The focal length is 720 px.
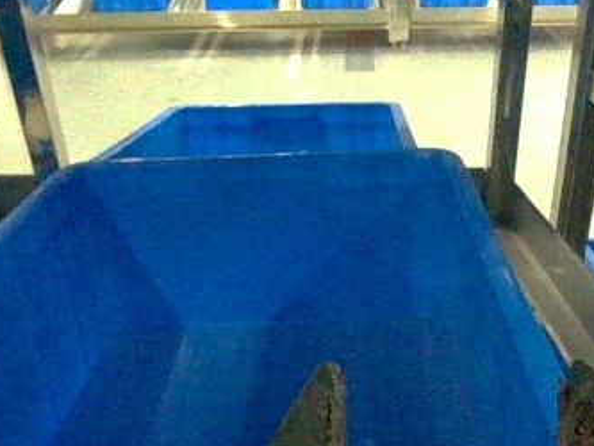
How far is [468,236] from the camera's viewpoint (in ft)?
1.565

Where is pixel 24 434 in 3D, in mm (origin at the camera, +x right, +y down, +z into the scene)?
(-179, 141, 501)

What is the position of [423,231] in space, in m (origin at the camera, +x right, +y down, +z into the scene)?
(0.111, 0.008, 0.621)

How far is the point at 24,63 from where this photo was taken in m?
0.998

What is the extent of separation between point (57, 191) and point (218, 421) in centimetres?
21.8

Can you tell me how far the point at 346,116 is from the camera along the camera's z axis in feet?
3.491

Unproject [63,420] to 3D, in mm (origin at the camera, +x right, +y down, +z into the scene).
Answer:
(-173, 148, 562)

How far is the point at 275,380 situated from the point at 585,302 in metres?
0.357

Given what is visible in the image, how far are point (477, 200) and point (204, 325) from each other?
0.971 feet

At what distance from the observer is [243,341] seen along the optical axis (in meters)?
0.654

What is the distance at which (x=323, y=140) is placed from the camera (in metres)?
1.073

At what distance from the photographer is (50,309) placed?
549mm

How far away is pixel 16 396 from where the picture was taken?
19.50 inches

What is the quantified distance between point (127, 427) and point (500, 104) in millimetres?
678

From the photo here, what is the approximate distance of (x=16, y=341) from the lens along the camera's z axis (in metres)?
0.499

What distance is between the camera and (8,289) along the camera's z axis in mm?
492

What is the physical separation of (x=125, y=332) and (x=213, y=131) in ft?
1.530
